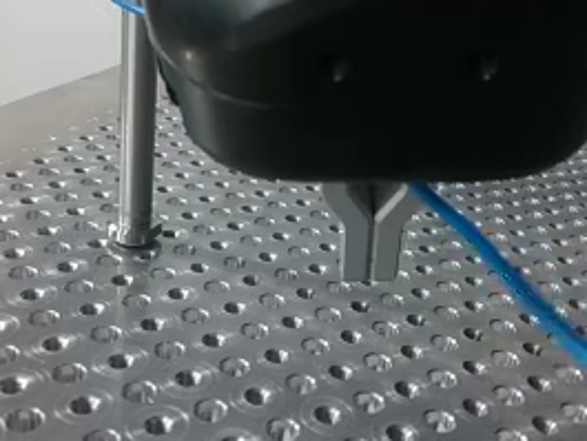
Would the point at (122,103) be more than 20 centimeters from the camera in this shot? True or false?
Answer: true
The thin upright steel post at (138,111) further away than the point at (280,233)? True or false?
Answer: false
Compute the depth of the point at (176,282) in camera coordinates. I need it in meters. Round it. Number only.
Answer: 0.24
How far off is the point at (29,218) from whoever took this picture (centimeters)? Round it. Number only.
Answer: 27
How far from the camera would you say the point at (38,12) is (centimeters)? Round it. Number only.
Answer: 124
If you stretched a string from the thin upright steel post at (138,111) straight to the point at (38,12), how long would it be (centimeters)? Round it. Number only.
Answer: 114
